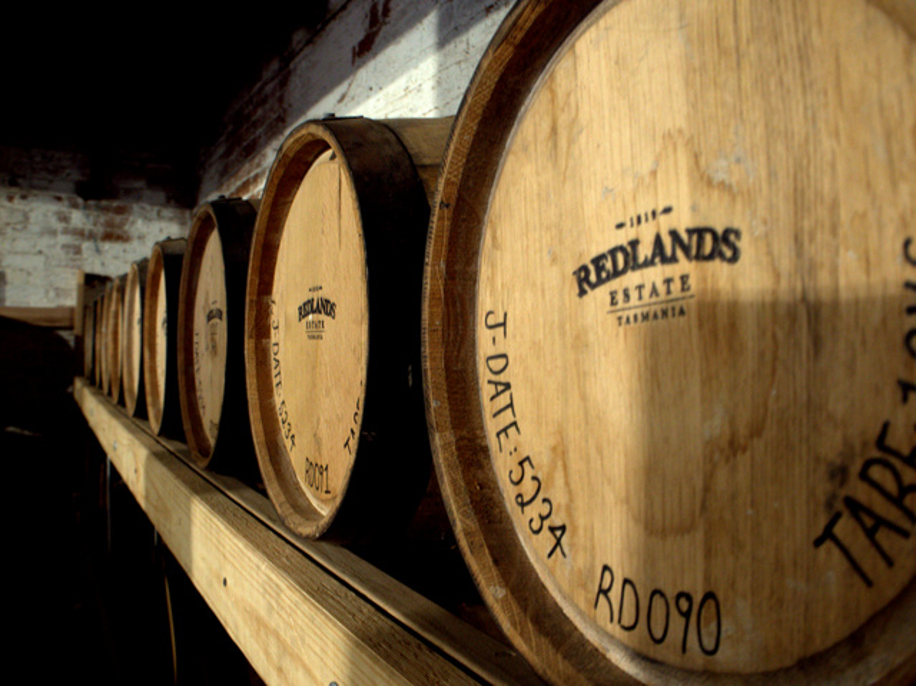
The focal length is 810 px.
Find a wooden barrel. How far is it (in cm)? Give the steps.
Position in the image: (341, 324)
Edge pixels: (332, 539), (355, 118)
Span in the image = sqrt((355 - 332)^2 + (539 - 118)^2) = 422 px
Actual span: about 43.0 cm
Distance from the camera = focal length * actual span / span in the image = 810 * 43.0 / 422 = 82.5 cm
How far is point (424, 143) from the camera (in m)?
0.83
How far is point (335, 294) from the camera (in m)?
0.84
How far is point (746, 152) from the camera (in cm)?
43.8
